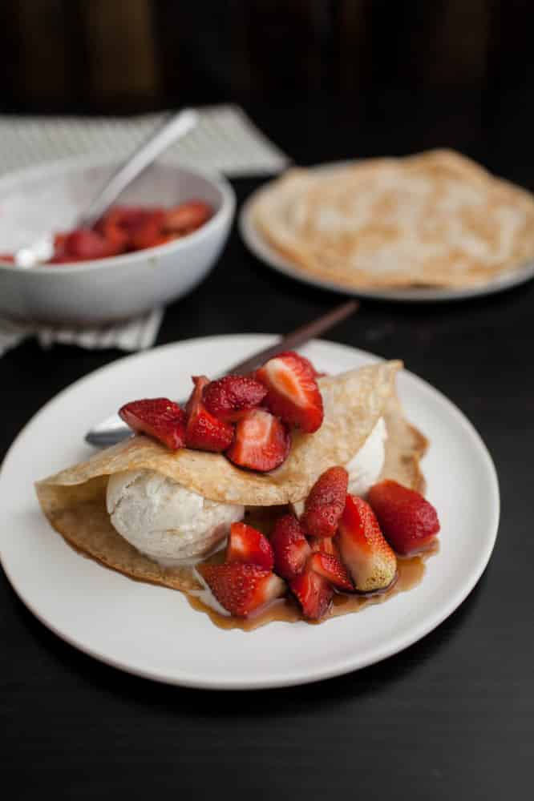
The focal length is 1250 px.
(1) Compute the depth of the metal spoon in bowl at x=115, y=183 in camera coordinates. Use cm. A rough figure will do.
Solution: 82 cm.
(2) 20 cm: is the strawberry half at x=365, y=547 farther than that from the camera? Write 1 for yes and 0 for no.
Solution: 1
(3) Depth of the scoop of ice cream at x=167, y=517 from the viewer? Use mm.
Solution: 540 mm.
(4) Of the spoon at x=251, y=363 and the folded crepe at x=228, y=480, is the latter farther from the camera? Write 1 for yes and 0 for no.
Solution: 0
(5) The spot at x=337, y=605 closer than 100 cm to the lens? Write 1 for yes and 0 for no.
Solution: 1
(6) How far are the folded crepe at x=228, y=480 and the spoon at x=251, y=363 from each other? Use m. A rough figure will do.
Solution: 0.12 m.
